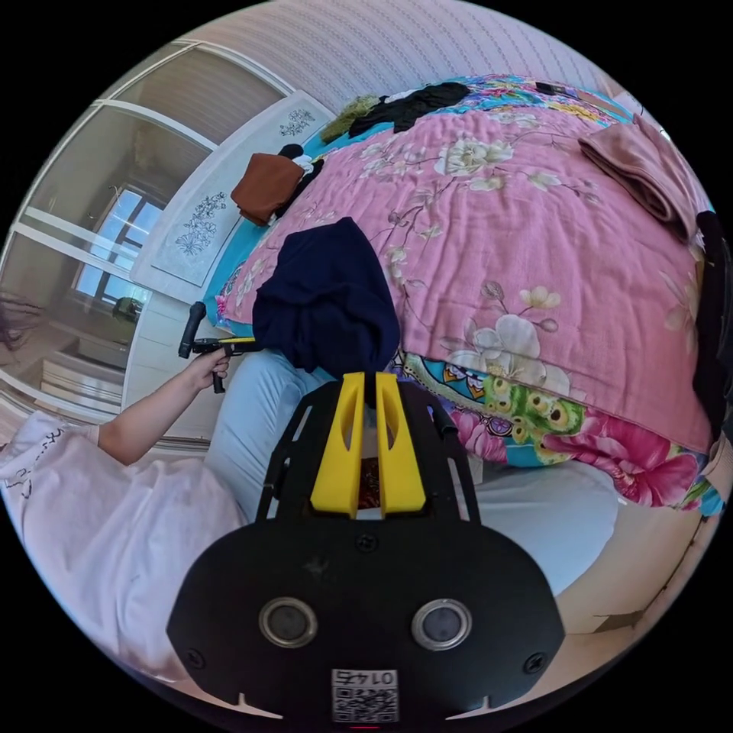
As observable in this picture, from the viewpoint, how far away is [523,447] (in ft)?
0.597

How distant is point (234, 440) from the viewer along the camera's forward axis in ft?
1.015

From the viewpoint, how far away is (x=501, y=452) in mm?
198

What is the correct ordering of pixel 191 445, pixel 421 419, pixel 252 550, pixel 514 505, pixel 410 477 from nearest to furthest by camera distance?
pixel 252 550 → pixel 410 477 → pixel 421 419 → pixel 514 505 → pixel 191 445

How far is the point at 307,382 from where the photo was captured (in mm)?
442

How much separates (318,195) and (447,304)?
53.0 centimetres

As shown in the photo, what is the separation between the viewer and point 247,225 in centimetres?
76.4

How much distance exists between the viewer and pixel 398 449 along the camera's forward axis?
0.075 meters

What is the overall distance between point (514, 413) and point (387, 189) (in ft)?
1.406

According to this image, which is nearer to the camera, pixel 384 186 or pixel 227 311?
pixel 384 186

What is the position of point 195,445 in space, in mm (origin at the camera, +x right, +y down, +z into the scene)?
(-1197, 484, 1140)

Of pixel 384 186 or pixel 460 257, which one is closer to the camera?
pixel 460 257

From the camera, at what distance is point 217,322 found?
71.8cm

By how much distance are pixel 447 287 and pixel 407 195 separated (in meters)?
0.226

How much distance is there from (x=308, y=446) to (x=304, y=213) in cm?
61.0

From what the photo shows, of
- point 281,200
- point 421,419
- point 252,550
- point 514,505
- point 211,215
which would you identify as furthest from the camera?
point 211,215

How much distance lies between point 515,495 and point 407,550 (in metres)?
0.185

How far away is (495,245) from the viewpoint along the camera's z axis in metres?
0.181

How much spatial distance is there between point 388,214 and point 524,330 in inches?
11.09

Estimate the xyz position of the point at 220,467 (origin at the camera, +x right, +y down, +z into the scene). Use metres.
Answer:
(-0.241, 0.149, 0.277)

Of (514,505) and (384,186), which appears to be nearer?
(514,505)

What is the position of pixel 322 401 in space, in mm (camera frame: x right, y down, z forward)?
(-21, 12, 96)

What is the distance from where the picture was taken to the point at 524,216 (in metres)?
0.161
